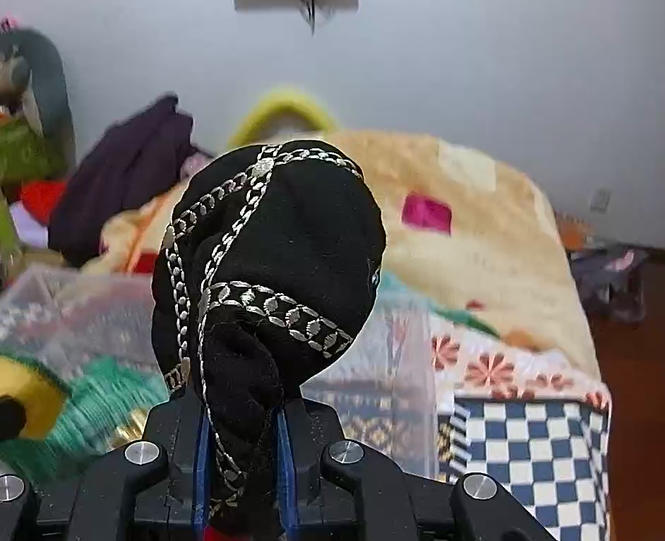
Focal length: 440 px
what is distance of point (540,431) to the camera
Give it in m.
Around 0.243 m
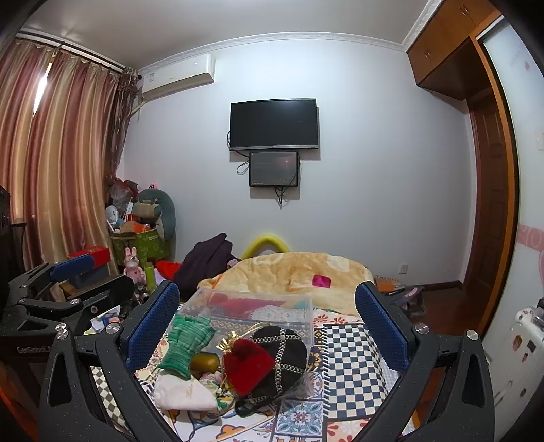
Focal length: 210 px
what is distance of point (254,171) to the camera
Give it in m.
Around 1.655 m
